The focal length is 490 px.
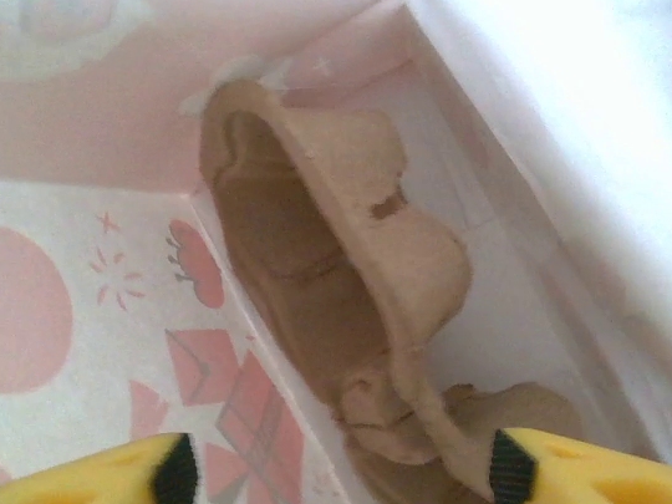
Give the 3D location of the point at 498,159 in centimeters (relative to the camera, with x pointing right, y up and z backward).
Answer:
(6.5, 3.7, -19.4)

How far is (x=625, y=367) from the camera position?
192 millimetres

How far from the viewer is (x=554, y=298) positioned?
19.5 cm

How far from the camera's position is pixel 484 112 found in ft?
0.629

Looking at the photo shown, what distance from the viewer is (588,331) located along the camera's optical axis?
0.635ft

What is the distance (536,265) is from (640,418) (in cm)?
7.5

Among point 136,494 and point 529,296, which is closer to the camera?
point 136,494

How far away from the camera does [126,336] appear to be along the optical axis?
21.8 cm

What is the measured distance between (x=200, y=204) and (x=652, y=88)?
7.34 inches

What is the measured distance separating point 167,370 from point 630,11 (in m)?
0.237

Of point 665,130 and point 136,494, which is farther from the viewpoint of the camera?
point 665,130

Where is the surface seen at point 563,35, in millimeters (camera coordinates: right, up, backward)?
(87, 83, -186)

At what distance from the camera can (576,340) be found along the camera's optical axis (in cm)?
19.4

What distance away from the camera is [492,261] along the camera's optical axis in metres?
0.197

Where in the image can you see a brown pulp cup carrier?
(347, 256)

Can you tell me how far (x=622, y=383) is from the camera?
0.193 m

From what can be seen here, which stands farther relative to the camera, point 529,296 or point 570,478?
point 529,296

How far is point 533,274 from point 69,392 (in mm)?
205
